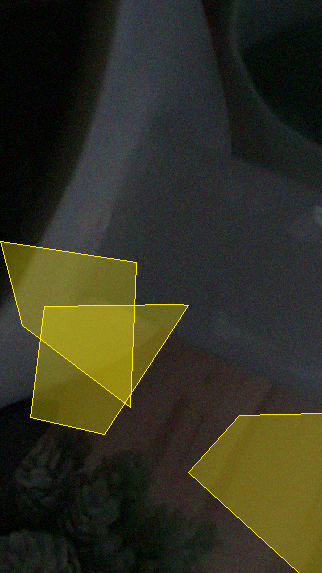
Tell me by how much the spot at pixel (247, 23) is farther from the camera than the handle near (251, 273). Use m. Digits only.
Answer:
0.129
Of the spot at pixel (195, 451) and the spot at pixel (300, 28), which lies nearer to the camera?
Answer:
spot at pixel (300, 28)
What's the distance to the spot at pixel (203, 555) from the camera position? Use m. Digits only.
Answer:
0.181
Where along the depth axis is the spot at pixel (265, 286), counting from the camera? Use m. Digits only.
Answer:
0.079
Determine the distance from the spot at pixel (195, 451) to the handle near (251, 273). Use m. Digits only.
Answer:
0.220
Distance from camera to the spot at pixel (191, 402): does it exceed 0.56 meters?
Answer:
no
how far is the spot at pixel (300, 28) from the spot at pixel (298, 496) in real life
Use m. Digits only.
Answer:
0.242
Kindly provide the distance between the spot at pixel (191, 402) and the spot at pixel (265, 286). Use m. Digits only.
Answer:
0.213
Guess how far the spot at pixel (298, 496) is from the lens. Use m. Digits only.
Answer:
0.282
